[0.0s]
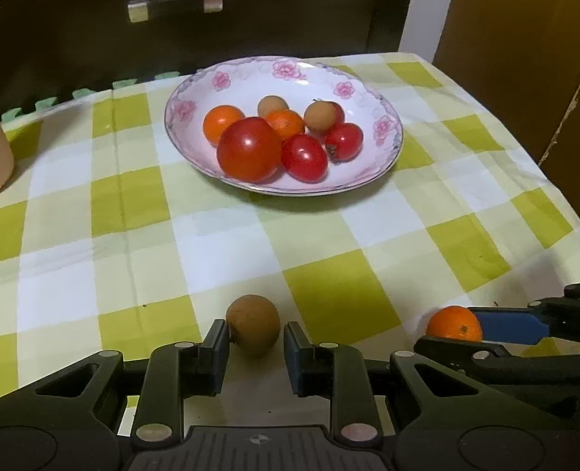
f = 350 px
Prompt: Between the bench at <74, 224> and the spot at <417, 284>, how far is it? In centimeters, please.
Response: My estimate is 22.6 cm.

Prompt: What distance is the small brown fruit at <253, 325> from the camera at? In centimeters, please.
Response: Its depth is about 14.5 cm.

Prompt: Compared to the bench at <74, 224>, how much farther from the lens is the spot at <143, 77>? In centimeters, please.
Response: The spot at <143, 77> is farther by 11.5 cm.

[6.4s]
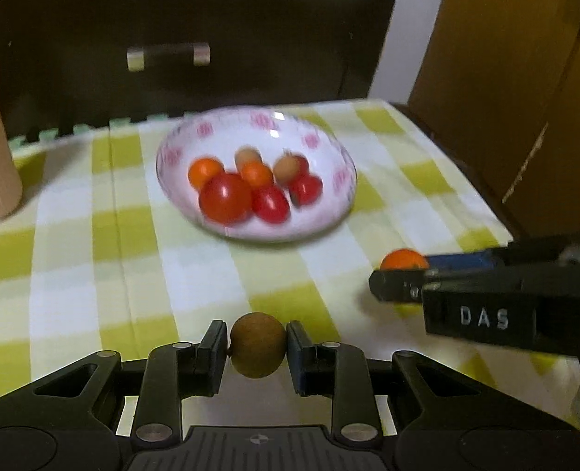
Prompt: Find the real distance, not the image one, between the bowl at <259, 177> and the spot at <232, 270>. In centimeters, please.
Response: Best guess: 8.2 cm.

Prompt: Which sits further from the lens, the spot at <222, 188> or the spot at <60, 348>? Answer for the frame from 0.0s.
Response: The spot at <222, 188> is farther.

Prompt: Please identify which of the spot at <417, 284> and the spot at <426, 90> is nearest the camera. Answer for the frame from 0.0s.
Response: Should be the spot at <417, 284>.

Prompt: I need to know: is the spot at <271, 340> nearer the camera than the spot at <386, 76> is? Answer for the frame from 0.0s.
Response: Yes

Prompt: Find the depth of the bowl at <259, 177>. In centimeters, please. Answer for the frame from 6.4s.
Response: It's about 28.8 cm away.

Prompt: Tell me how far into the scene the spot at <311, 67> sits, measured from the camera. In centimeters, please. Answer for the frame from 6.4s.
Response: Roughly 39.6 cm.

